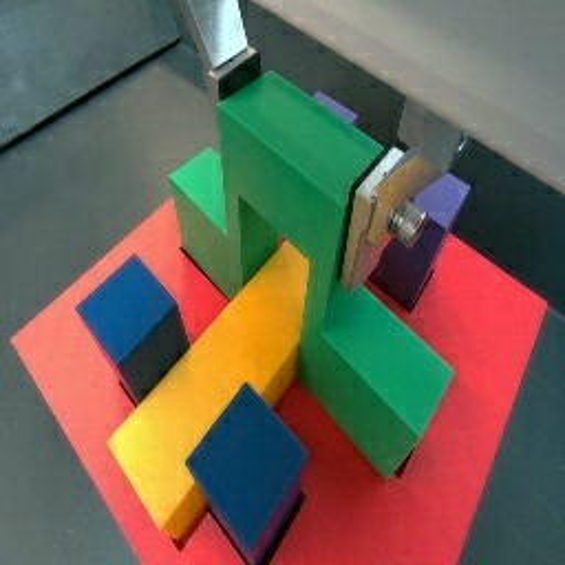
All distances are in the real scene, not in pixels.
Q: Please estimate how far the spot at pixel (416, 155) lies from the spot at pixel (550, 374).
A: 0.240 m
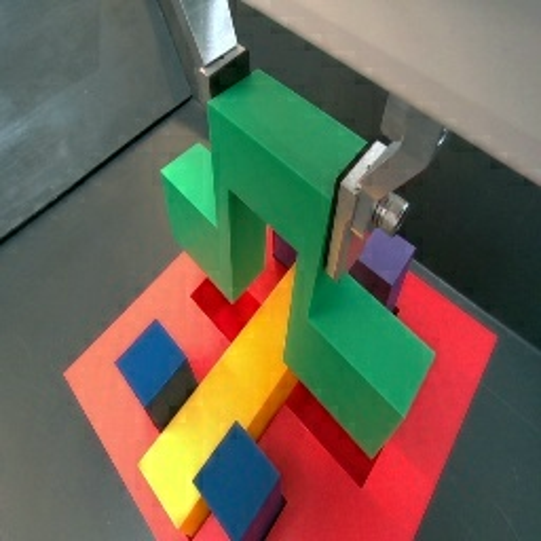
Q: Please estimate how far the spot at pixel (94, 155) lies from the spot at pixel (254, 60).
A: 0.227 m
